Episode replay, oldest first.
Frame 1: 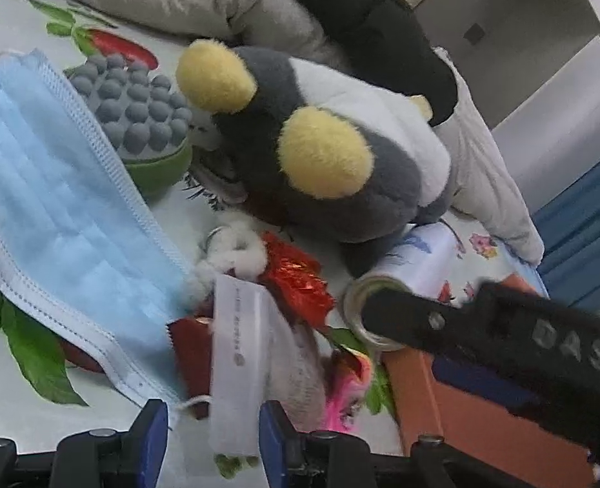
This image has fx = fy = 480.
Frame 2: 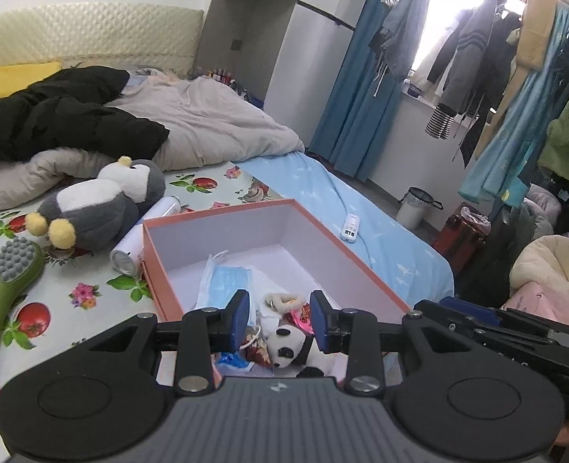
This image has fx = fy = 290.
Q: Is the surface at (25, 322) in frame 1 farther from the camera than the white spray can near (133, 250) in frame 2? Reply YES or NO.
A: NO
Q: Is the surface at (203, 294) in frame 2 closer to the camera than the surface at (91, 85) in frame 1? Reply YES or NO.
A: NO
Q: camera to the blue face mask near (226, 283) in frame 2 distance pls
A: 506 mm
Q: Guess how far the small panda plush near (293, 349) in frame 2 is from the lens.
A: 388 mm
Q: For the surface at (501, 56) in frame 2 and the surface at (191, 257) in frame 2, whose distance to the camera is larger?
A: The surface at (501, 56) in frame 2
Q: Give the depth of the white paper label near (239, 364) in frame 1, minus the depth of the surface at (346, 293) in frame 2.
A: -323 mm
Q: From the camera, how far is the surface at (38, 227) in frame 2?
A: 390 mm
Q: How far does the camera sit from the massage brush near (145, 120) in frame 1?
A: 258 mm
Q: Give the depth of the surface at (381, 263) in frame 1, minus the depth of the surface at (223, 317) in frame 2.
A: 259 mm
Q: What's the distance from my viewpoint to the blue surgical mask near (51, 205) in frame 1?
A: 198 mm
